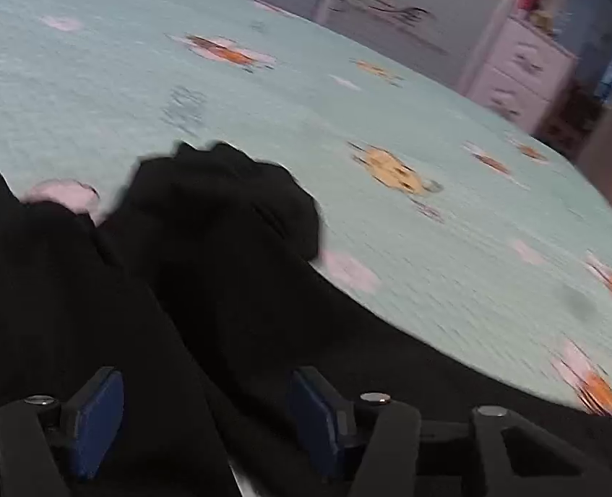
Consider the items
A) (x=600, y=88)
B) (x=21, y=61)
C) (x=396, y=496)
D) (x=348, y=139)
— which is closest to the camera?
(x=396, y=496)

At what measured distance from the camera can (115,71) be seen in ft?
1.87

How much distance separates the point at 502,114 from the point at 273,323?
229.3 centimetres

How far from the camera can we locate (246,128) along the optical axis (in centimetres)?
59.4

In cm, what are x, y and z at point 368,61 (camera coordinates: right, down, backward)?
(15.8, -43.9, -122.7)

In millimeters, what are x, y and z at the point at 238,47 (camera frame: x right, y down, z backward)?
(-104, -336, -854)

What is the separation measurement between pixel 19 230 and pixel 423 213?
1.581ft

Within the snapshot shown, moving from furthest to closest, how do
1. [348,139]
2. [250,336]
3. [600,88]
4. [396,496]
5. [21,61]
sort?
[600,88]
[348,139]
[21,61]
[250,336]
[396,496]

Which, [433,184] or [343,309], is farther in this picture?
[433,184]

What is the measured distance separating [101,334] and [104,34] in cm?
55.9

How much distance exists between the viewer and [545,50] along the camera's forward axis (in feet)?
6.99

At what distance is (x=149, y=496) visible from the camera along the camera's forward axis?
20.3 cm

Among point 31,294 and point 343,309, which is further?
point 343,309

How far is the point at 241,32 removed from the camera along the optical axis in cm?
94.8

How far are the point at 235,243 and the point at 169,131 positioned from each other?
0.26 m

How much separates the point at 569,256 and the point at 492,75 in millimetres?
1669

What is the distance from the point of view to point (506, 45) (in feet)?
7.02

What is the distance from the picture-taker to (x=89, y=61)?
56.8 cm

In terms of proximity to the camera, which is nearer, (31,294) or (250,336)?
(31,294)

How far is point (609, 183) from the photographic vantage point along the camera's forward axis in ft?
8.41

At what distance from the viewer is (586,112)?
329.2 cm

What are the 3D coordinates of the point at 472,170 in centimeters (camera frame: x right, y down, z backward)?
(28.8, -13.1, -89.1)

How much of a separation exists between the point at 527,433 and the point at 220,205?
0.788 feet
